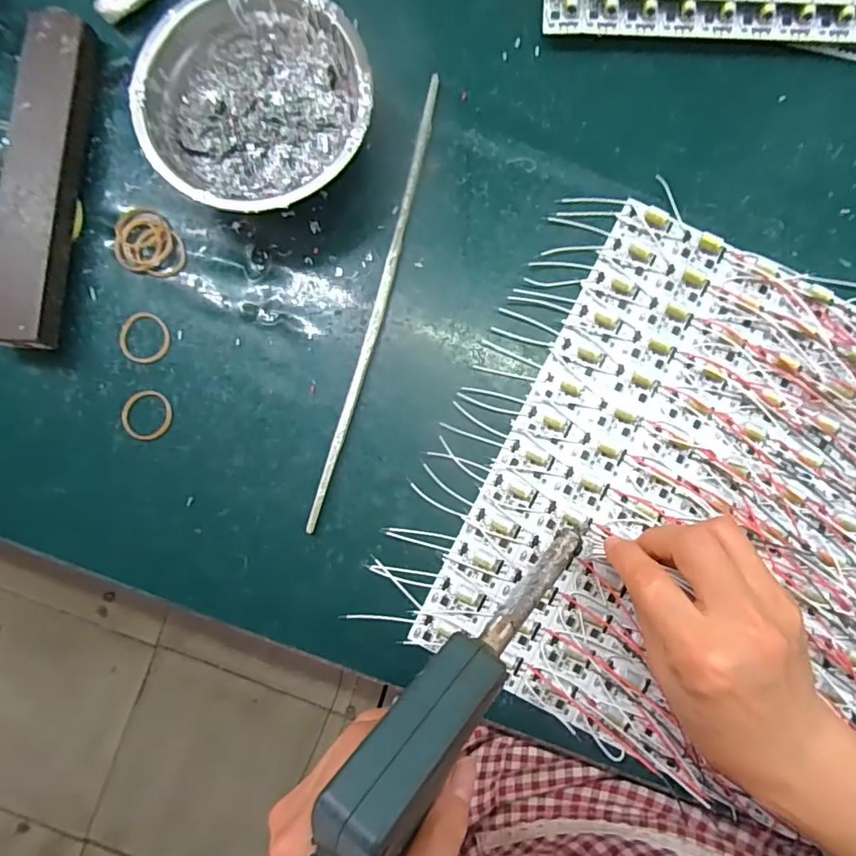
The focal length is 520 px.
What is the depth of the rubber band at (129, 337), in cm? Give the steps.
Edges: (144, 312), (144, 365)
Physical size ~ 3.2 cm
Apparent size = 365 - 312 = 53 px
Depth = focal length * physical size / apparent size = 520 * 3.2 / 53 = 31.4 cm
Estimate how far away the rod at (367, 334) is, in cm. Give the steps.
Edges: (440, 80), (313, 534)
Physical size ~ 27.8 cm
Apparent size = sqrt((440 - 313)**2 + (534 - 80)**2) = 471 px
Depth = focal length * physical size / apparent size = 520 * 27.8 / 471 = 30.7 cm
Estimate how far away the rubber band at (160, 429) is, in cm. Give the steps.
Edges: (120, 416), (173, 416)
Physical size ~ 3.2 cm
Apparent size = 173 - 120 = 53 px
Depth = focal length * physical size / apparent size = 520 * 3.2 / 53 = 31.4 cm
